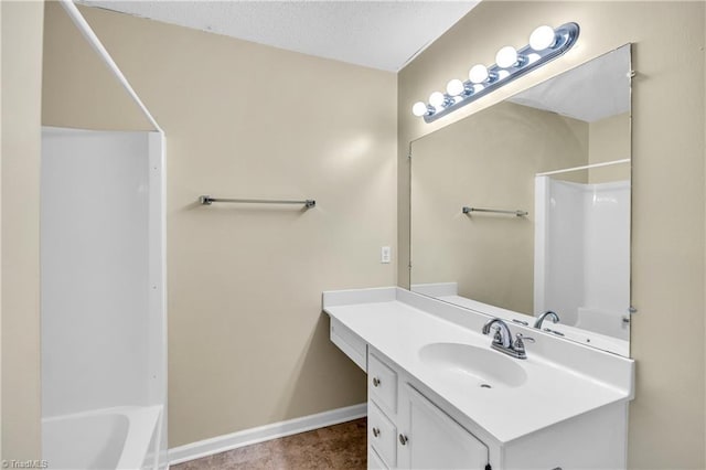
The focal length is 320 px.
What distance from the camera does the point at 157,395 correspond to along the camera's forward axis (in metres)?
1.48

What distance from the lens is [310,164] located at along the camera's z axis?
1.94 metres

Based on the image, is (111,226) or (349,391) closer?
(111,226)

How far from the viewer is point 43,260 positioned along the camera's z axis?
140 cm

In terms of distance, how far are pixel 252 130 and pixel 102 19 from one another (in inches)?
32.9

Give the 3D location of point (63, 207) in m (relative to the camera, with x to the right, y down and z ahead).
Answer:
(-1.27, -0.12, 1.38)

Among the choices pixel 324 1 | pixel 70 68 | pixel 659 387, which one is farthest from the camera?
pixel 324 1

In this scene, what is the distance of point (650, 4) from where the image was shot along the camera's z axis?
0.93 m

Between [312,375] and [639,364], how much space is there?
1595 mm

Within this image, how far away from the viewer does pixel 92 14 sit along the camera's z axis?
5.02 ft

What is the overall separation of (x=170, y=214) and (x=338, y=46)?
134cm

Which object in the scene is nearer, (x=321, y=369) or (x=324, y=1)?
(x=324, y=1)

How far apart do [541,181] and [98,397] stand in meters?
2.16

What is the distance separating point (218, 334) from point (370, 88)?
1.78 metres

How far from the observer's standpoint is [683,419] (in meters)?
0.87

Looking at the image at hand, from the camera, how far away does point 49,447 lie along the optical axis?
1312 mm

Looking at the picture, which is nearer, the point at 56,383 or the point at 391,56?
the point at 56,383

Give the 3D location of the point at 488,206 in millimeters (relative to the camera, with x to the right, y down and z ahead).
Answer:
(664, -138, 1553)

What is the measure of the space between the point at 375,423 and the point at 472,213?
109 cm

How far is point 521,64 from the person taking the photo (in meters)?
1.31

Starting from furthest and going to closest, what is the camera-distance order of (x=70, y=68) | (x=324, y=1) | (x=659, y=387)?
(x=324, y=1), (x=70, y=68), (x=659, y=387)

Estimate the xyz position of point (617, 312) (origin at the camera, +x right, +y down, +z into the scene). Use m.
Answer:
(0.86, 0.25, 1.03)

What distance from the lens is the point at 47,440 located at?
1.32 m
